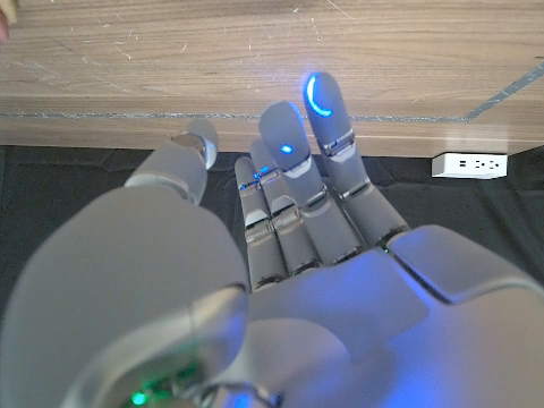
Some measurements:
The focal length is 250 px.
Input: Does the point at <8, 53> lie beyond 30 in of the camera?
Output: no
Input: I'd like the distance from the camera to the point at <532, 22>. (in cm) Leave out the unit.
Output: 17.5
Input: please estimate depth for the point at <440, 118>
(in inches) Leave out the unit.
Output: 14.3
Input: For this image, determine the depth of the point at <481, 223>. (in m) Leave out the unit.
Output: 0.569
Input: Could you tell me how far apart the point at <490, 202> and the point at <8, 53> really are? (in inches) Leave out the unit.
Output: 34.4
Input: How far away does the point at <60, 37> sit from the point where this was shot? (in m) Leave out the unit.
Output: 0.275
